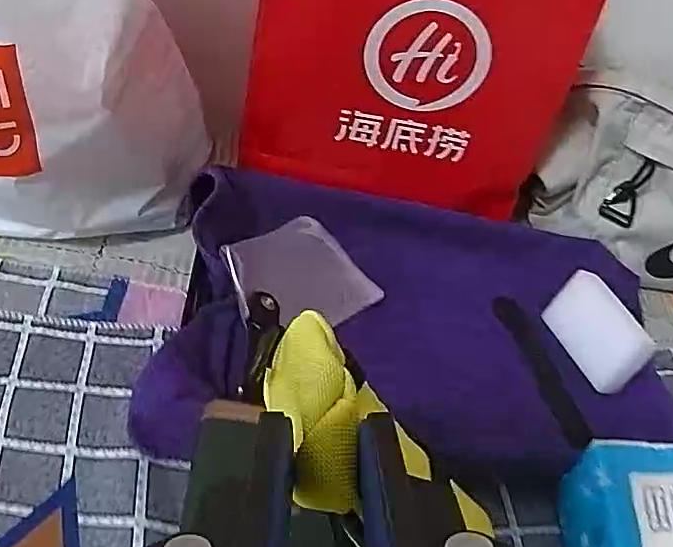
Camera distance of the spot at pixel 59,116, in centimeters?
Maybe 30.3 centimeters.

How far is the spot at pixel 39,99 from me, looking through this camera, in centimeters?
Maybe 29.2 centimeters.

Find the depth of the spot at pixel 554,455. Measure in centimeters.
The depth is 33.8 centimeters.

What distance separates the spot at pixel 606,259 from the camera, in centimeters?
Depth: 48.3 centimeters.

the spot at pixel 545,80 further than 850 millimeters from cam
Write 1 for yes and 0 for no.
0

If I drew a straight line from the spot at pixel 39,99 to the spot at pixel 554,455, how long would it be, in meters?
Best guess: 0.354 meters.

